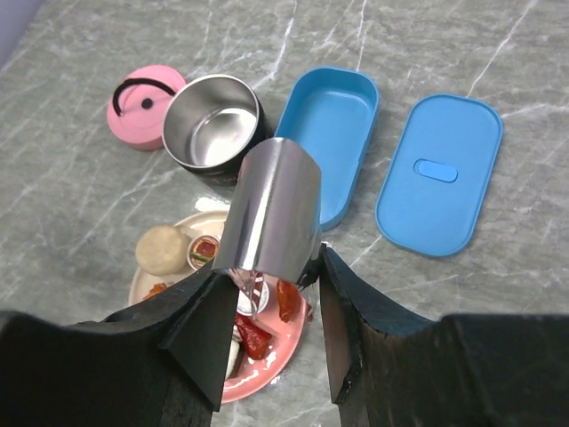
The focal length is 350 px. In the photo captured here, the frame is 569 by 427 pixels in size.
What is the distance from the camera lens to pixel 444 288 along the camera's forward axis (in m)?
0.357

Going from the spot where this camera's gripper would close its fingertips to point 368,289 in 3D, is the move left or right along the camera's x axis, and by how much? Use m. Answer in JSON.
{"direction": "right", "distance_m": 0.027}

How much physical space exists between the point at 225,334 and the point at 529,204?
37.0 centimetres

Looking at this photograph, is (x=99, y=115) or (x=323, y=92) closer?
(x=323, y=92)

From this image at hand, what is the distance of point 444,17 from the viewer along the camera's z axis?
444 millimetres

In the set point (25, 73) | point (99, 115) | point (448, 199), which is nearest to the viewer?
point (448, 199)

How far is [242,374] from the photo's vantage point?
1.195 ft

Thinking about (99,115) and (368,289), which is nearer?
(368,289)

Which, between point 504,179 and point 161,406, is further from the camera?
point 504,179

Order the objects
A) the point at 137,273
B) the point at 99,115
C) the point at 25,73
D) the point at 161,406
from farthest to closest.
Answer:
the point at 25,73 > the point at 99,115 > the point at 137,273 > the point at 161,406

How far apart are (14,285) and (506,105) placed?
2.157 feet

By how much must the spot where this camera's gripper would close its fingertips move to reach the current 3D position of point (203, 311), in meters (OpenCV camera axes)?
(-0.017, 0.008, -0.059)

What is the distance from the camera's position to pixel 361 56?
0.451m

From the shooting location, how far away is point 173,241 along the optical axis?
388mm

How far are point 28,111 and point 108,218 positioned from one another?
0.251 meters

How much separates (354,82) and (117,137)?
335 millimetres

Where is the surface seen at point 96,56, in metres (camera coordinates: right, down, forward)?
(-0.308, -0.245, 0.547)

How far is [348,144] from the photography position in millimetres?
416

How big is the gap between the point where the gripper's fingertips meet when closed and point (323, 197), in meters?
0.259

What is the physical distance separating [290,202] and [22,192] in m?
0.548

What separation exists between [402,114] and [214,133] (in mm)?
235

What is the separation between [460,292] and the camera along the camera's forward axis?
35.3cm

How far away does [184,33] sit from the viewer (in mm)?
523

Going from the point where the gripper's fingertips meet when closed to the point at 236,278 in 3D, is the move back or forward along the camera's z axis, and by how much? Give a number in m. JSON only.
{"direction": "back", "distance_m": 0.035}

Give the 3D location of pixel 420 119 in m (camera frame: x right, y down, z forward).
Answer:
(0.151, -0.107, 0.404)

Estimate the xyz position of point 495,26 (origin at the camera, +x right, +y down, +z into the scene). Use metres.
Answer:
(0.252, -0.228, 0.426)

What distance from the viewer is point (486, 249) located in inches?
14.14
